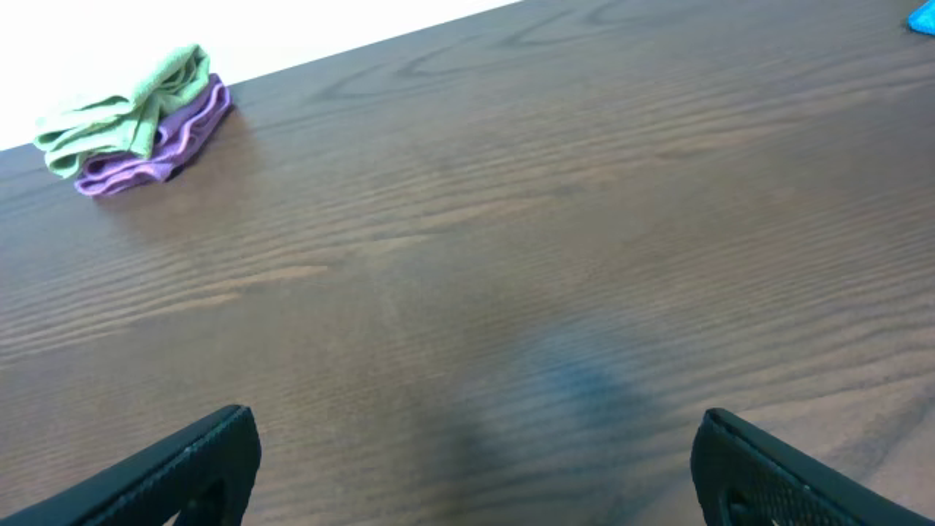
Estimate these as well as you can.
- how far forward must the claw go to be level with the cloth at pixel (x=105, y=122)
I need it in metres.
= 0.314
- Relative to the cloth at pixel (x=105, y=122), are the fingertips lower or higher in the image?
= lower
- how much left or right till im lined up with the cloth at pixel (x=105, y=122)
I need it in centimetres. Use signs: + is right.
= -29.1
